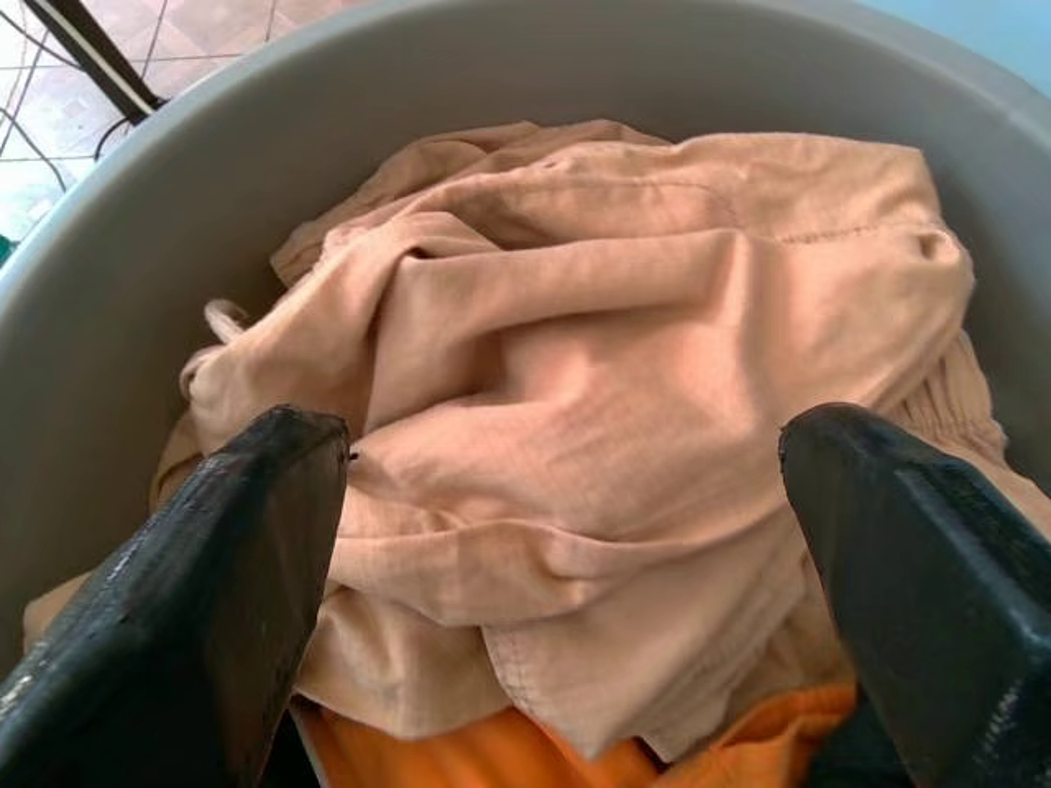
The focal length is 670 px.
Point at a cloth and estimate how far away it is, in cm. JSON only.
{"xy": [567, 329], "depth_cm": 15.2}
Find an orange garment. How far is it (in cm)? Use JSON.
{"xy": [504, 751], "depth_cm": 16.3}
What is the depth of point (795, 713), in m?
0.17
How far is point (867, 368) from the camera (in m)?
0.15
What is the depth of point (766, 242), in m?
0.17
